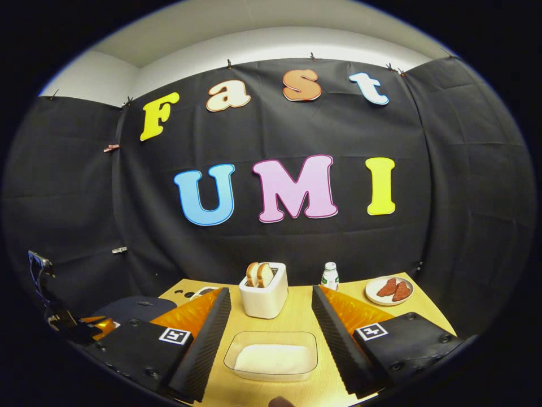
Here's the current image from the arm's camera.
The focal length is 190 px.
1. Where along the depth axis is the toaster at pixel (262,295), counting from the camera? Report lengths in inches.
19.8 inches
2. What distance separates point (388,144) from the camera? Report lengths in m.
0.754 metres
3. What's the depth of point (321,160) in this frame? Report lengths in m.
0.795 metres
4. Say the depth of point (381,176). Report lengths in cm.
77.0 centimetres
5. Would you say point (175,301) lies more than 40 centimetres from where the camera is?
Yes
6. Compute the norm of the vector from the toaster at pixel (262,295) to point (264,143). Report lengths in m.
0.713 metres
